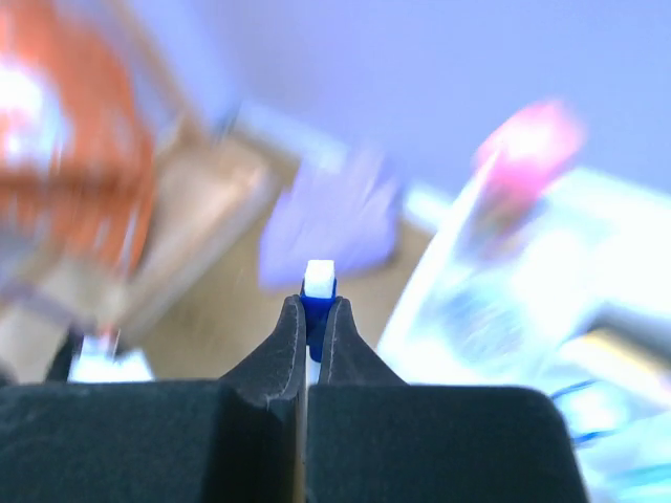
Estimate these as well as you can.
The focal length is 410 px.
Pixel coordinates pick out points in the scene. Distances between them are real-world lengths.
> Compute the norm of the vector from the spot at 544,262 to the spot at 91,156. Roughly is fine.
47 cm.
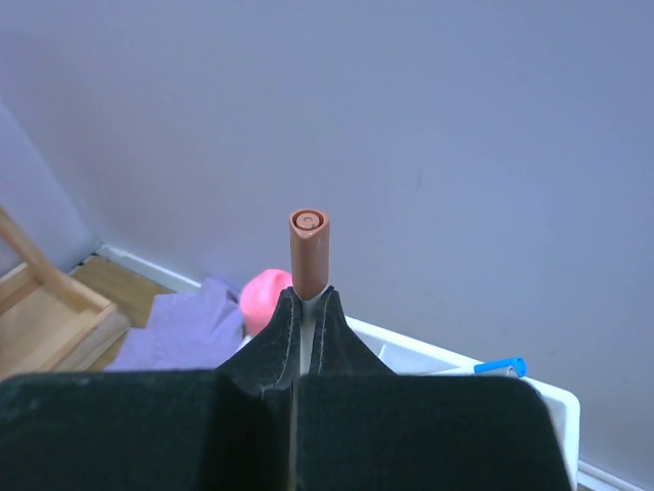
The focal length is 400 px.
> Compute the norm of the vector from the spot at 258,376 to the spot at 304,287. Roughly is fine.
6 cm.
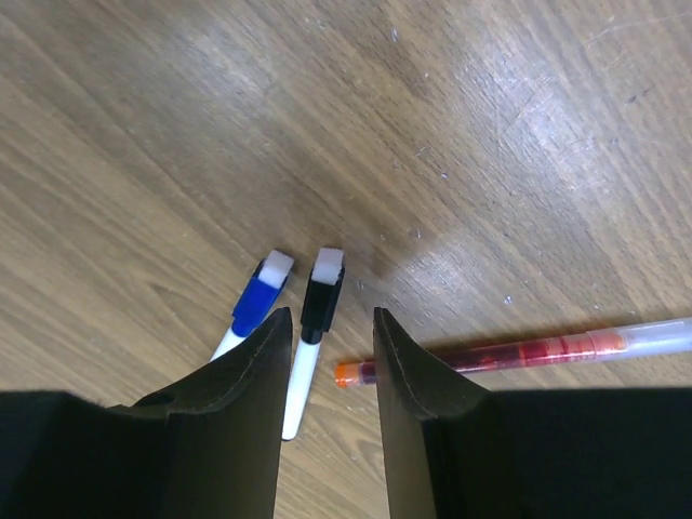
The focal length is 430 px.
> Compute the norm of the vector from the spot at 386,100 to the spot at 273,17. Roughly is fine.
4 cm.
